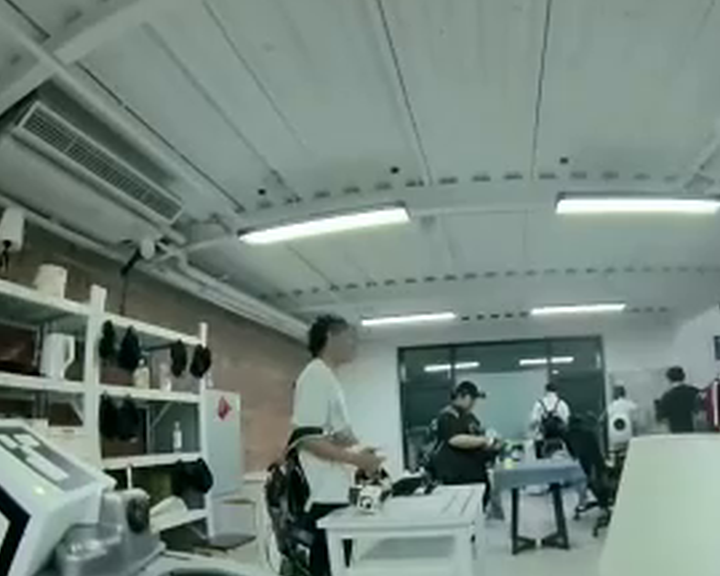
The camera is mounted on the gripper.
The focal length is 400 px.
Say the depth of pixel (217, 292).
(a) 4.36 m (b) 12.87 m (c) 7.50 m
a
Depth of pixel (361, 129) from the viewer?
(a) 1.30 m (b) 2.69 m
b
Could you work out the distance between pixel (625, 537) and pixel (297, 273)?
(a) 1.45 m (b) 0.80 m (c) 2.63 m (d) 4.75 m
d
From where this photo was taken, how far away is pixel (342, 481)?
(a) 2.44 m (b) 1.67 m
b
